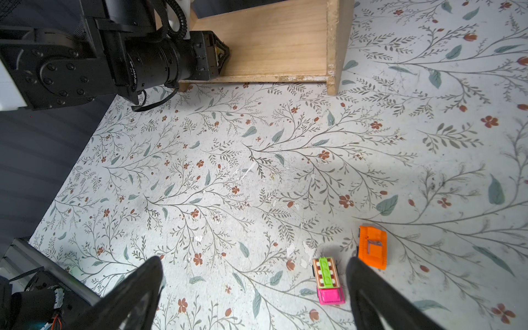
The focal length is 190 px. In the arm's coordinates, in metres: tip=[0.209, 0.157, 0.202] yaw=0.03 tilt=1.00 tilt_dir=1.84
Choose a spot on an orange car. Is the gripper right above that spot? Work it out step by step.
Orange car: pixel (373, 237)
Where the gripper would land: (301, 265)
Offset right in the image ≈ 0.091 m
Offset up in the image ≈ 0.026 m
Image right, in the arm's axes = (cos(yaw), sin(yaw)) = (cos(0.03), sin(0.03)) = (1.000, 0.030)
Image up, in the arm's axes = (-sin(yaw), cos(yaw)) = (-0.030, 1.000)
Move = offset right · image right + offset up · image up = 0.091 · (1.000, 0.030) + 0.026 · (-0.030, 1.000) = (0.090, 0.029) m
New position = tip + move = (0.209, 0.157) + (0.090, 0.029) = (0.299, 0.186) m
Distance to move = √(0.090² + 0.029²) = 0.095 m
Lined up (within 0.02 m)? 0.095 ≥ 0.02, so no
